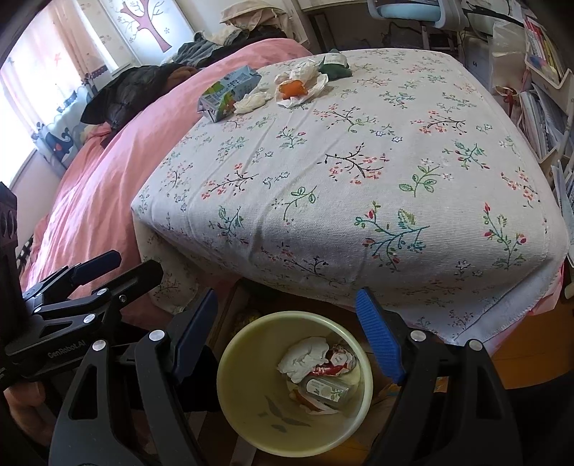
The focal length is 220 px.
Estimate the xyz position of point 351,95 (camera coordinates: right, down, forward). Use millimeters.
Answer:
(83, -175, 232)

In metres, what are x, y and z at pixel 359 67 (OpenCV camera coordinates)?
(0.129, -0.291, 0.290)

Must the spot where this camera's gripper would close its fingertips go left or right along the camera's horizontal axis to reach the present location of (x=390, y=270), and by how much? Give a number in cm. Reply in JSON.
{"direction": "right", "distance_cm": 6.9}

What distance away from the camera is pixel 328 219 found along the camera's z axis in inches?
5.43

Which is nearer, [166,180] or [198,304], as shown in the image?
[198,304]

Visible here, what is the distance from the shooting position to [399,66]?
0.256 metres

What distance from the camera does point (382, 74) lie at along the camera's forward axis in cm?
25.2

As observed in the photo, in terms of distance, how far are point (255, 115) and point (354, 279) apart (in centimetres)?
25.3

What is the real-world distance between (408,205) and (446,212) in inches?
1.00

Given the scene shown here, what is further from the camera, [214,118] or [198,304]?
[214,118]

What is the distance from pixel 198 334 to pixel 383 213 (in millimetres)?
118

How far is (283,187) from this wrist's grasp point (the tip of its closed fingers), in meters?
0.081

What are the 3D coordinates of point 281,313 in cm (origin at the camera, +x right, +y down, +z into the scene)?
(-0.6, 10.8, 28.8)

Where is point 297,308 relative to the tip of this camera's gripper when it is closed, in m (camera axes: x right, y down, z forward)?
(0.030, 0.153, 0.411)

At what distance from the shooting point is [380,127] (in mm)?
175

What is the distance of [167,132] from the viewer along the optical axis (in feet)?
1.136

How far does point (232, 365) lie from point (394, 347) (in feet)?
0.962

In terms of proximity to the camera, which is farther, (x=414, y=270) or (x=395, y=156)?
(x=395, y=156)

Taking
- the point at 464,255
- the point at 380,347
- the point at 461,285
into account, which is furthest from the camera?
the point at 461,285

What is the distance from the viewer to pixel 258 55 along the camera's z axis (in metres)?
0.512

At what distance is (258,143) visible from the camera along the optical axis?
226 millimetres

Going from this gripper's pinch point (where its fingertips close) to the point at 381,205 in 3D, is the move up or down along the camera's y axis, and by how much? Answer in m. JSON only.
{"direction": "up", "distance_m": 0.054}

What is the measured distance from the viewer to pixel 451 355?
2.23 inches

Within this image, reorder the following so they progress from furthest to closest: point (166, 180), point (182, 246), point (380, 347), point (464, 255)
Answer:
point (182, 246) > point (166, 180) > point (464, 255) > point (380, 347)

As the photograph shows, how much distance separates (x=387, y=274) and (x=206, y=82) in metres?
0.557

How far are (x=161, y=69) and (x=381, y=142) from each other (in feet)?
3.477

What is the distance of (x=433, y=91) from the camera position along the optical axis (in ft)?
0.614
